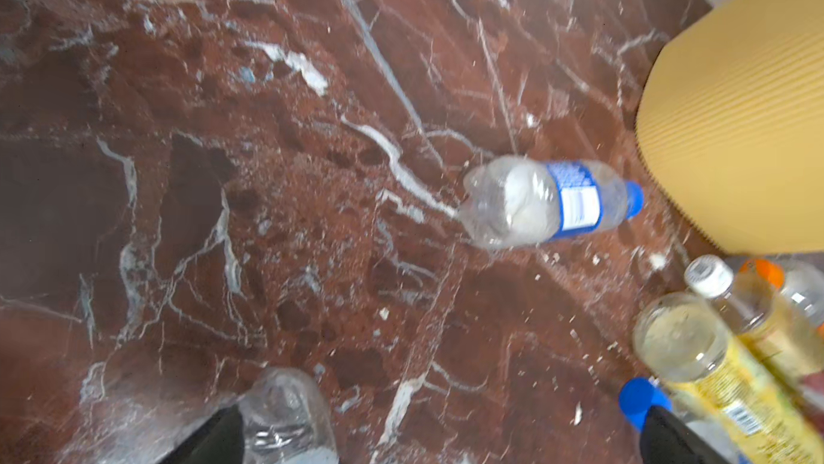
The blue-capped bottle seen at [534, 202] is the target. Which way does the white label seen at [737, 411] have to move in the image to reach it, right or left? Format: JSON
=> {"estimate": "left"}
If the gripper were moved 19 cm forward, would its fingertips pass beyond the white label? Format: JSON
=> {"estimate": true}
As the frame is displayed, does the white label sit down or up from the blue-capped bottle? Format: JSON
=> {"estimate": "down"}
